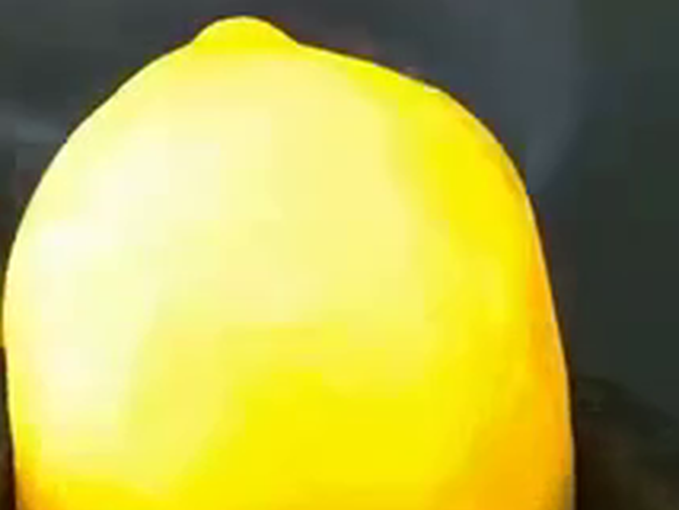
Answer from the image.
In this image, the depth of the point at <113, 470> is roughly 7 cm.
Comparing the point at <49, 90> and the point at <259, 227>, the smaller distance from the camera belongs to the point at <259, 227>.
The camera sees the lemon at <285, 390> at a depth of 7 cm.
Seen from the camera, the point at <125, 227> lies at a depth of 7 cm.
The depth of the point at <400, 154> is 7 cm.
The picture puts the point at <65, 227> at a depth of 7 cm.
